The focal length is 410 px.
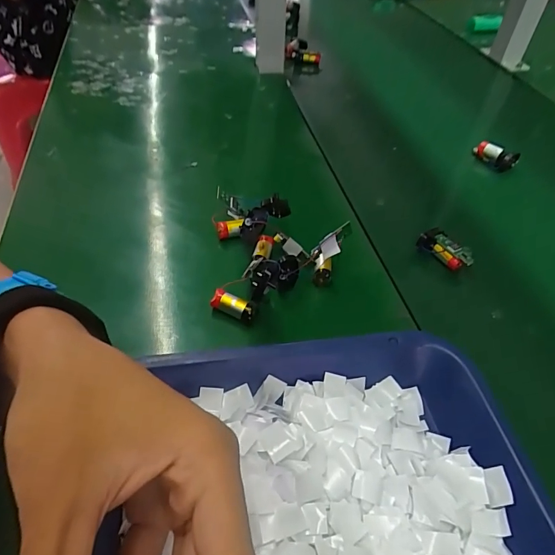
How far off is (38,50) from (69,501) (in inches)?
50.33

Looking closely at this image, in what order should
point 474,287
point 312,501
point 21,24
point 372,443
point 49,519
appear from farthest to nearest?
point 21,24, point 474,287, point 372,443, point 312,501, point 49,519

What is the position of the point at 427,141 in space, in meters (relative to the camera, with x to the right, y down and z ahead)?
(0.279, -0.253, 0.758)

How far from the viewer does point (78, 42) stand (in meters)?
0.67

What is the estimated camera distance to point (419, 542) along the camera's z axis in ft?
0.72

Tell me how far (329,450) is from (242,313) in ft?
0.40

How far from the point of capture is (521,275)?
2.074 ft

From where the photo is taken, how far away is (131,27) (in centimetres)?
75.0

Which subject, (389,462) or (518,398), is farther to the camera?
(518,398)

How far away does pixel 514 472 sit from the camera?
233mm

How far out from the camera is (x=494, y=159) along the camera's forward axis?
51.7 centimetres

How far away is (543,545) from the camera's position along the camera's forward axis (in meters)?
0.21

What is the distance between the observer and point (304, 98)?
2.248 feet

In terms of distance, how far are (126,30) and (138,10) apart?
76mm

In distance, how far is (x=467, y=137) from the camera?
74.5 cm

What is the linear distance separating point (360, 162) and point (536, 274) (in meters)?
0.36

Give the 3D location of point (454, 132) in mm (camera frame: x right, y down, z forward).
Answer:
(321, -264, 744)

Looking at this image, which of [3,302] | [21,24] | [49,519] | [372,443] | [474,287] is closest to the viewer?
[49,519]

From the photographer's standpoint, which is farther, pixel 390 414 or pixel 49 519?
pixel 390 414

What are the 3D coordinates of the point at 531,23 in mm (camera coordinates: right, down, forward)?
(426, -425, 686)

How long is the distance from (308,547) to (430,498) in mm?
75

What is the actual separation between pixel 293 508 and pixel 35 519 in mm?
146

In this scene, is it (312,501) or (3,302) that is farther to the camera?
(312,501)
